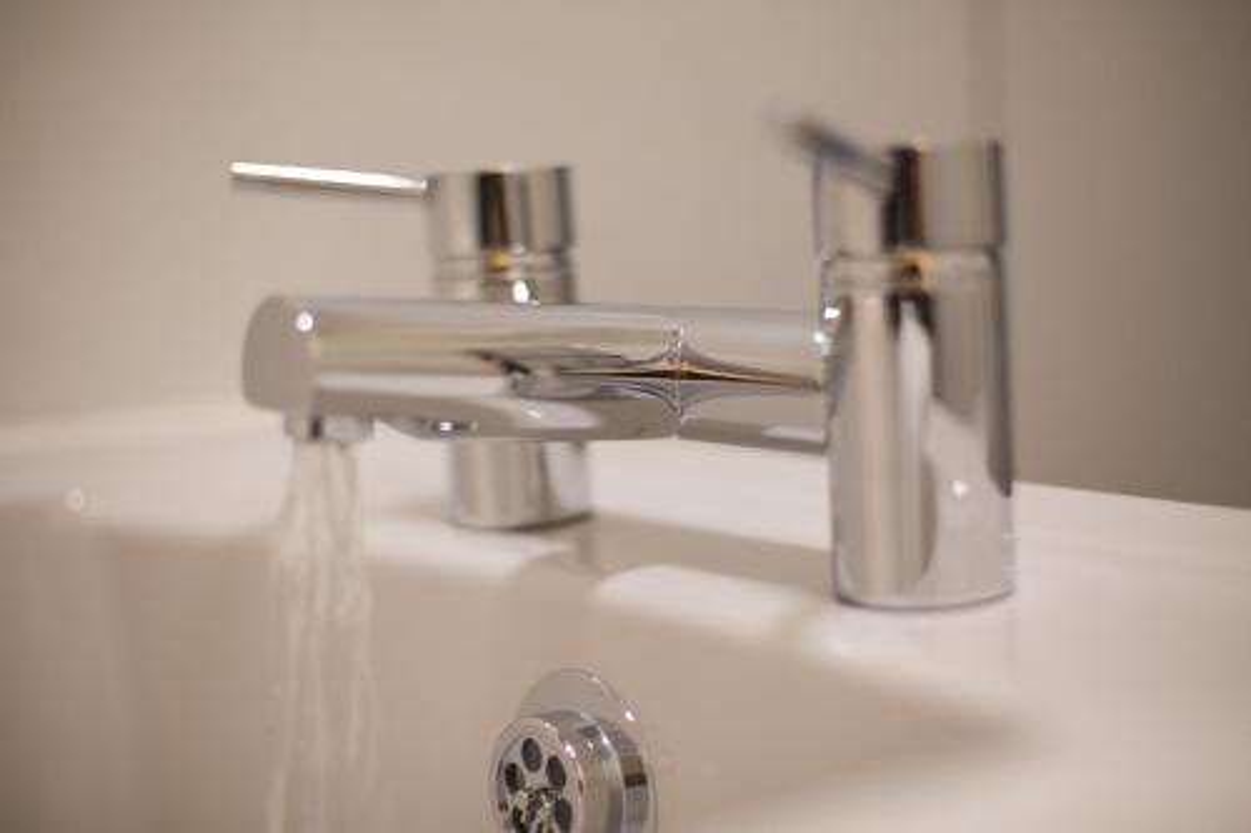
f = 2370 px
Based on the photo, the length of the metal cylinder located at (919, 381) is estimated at 12.0 cm.
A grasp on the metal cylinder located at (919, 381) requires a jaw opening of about 4.6 cm.
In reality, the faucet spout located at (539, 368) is 3.6 cm wide.
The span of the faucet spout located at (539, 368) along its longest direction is 15.8 cm.
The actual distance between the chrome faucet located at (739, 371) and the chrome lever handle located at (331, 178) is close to 13.7 cm.
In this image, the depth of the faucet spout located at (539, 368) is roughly 64.5 cm.
